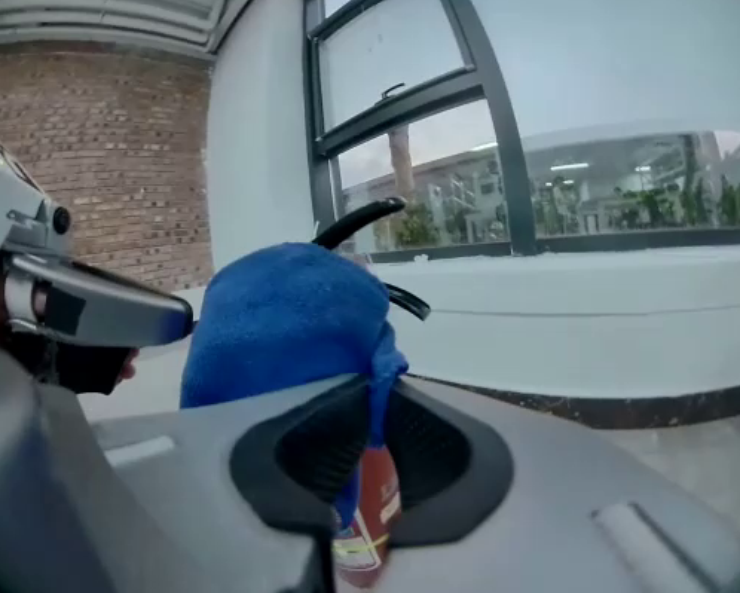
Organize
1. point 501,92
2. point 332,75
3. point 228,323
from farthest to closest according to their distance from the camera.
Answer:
point 332,75 > point 501,92 > point 228,323

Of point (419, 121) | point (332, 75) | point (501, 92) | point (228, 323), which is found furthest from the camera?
point (332, 75)

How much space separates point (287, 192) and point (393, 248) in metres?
0.587

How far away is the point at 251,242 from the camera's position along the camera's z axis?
1.113 m

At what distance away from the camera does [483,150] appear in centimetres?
65.2

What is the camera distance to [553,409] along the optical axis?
0.419 m

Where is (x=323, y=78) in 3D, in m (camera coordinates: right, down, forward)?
(-0.299, -1.277, 0.948)

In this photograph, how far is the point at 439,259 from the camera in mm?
814

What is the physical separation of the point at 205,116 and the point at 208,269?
1.398m

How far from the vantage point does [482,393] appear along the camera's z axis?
52.7cm

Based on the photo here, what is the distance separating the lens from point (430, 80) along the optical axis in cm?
61.1

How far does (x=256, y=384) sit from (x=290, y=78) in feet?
5.017

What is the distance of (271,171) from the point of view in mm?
904

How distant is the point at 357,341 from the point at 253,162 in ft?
4.134

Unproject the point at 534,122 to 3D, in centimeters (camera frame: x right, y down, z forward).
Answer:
(55.3, -56.7, 50.3)

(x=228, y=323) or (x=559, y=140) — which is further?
(x=559, y=140)

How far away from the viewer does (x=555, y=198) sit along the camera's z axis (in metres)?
0.552

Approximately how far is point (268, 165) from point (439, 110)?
2.622ft

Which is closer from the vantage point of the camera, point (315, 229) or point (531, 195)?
point (531, 195)

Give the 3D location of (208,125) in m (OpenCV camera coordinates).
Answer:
(-1.459, -1.444, 1.390)

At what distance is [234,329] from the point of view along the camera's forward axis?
0.093 m

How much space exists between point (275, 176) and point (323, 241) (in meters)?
1.035

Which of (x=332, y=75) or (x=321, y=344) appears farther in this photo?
(x=332, y=75)
